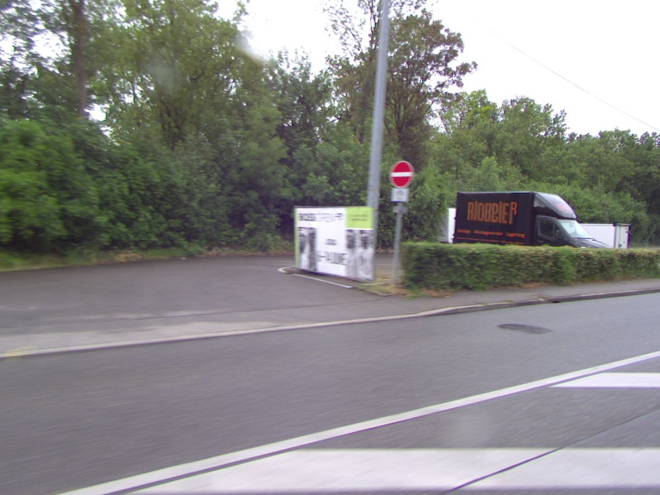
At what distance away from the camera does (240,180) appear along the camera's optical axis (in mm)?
24782

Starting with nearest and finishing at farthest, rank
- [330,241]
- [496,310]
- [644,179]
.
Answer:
1. [496,310]
2. [330,241]
3. [644,179]

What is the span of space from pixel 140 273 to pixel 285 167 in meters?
13.2

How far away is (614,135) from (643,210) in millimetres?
15901

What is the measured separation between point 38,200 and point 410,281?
11540 mm

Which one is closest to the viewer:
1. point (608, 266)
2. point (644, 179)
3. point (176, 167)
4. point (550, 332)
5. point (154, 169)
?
point (550, 332)

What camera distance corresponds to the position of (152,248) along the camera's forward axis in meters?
18.1

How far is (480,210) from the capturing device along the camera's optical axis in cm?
2070

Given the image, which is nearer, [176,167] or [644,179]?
[176,167]

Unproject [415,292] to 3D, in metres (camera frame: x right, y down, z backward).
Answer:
(1.89, 0.97, -10.32)

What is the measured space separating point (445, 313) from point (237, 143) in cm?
1511

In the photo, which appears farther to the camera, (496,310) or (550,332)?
(496,310)

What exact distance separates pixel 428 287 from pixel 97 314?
6.97 meters

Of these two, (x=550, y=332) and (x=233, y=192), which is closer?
(x=550, y=332)

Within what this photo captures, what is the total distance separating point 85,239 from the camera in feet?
50.6

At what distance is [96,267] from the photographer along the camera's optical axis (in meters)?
13.4

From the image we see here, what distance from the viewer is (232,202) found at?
71.5 ft

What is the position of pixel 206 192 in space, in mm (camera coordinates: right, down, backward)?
(-5559, -2385, -19895)

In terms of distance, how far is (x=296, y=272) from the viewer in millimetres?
13180

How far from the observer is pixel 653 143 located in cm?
7390

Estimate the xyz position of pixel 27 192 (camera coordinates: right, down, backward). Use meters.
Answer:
(-9.16, -1.58, -13.03)

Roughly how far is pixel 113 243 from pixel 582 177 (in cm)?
6303

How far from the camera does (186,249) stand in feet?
64.2
